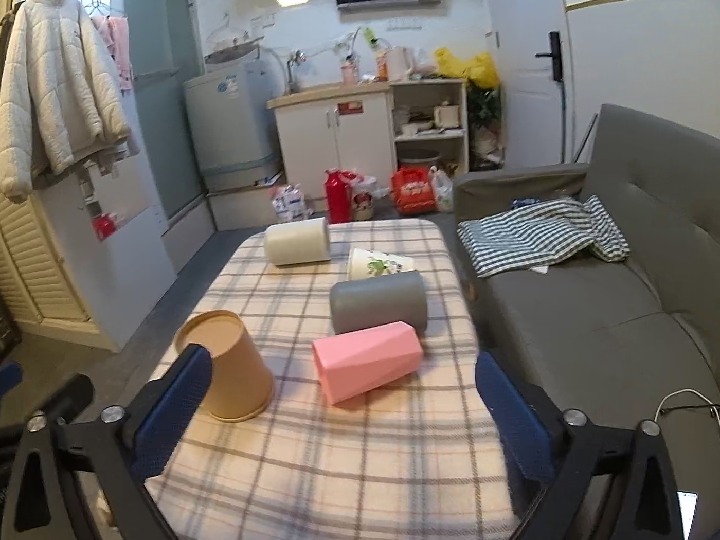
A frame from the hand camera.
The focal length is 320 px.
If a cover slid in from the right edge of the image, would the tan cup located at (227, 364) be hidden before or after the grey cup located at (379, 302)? after
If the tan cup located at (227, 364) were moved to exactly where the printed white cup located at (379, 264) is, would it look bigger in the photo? no
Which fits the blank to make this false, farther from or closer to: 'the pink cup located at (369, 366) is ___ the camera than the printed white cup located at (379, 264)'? farther from
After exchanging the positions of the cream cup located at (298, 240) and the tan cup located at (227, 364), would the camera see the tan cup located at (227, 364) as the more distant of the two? yes
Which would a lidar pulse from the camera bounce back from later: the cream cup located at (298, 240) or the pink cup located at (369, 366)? the cream cup
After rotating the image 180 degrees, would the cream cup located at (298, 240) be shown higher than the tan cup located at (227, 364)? no
